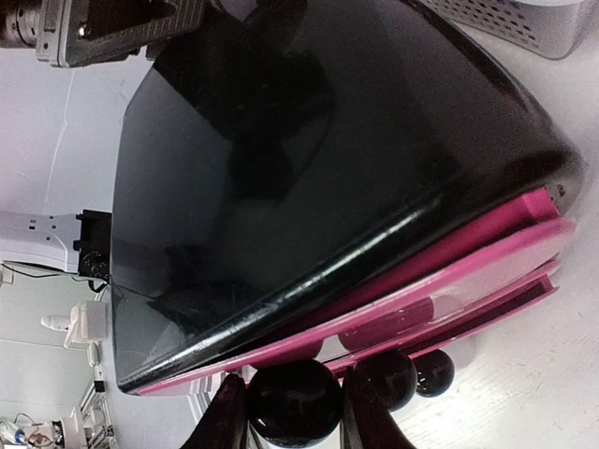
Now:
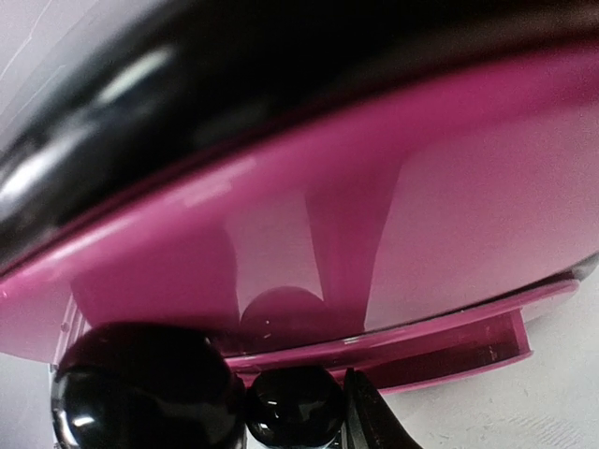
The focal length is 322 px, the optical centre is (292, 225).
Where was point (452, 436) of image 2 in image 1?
[527, 363]
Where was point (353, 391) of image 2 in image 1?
on the gripper
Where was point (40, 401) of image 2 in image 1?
[187, 422]
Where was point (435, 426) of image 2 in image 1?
[512, 356]
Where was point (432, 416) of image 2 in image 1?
[508, 349]
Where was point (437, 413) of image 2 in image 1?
[511, 346]
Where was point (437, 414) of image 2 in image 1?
[511, 347]
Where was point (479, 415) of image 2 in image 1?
[545, 341]
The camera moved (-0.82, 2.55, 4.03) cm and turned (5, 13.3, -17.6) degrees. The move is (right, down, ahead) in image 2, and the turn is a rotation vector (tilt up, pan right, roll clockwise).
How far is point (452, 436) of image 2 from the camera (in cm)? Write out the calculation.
Same point in image 1: (527, 363)
Lens distortion: too large to triangulate
Depth ≈ 12.9 cm
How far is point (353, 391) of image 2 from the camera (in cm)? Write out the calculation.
Same point in image 1: it moves with the camera, so can't triangulate
Depth ≈ 7.8 cm
